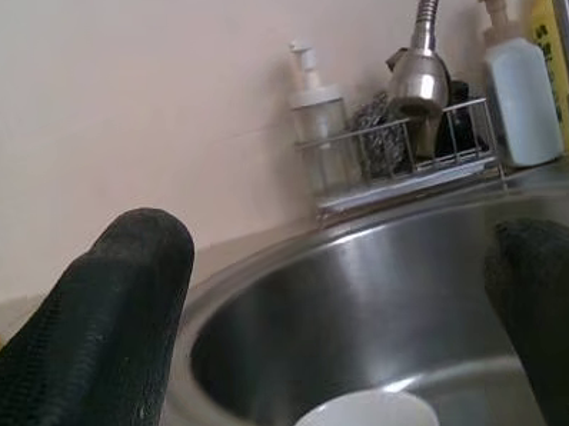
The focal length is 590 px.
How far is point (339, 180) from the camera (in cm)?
62.3
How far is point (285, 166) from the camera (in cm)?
66.5
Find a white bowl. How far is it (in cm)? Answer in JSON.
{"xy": [362, 418], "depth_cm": 50.7}
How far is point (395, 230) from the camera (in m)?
0.58
